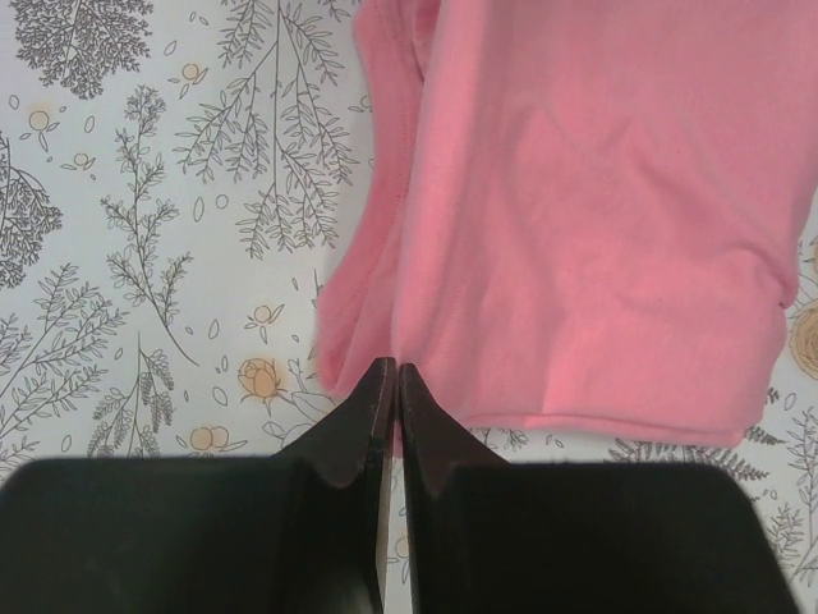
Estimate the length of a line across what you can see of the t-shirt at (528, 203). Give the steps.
Actual span ≈ 19.1 cm
Edges: (370, 190), (802, 226)
Span in pixels = sqrt((802 - 370)^2 + (226 - 190)^2) = 433 px
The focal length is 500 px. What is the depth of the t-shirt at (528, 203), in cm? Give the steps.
Distance = focal length * actual span / span in pixels = 500 * 19.1 / 433 = 22.1 cm
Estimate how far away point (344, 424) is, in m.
0.094
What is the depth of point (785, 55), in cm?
21.2
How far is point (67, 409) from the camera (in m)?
0.227
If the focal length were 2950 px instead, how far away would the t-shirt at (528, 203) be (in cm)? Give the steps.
Distance = focal length * actual span / span in pixels = 2950 * 19.1 / 433 = 130.1 cm
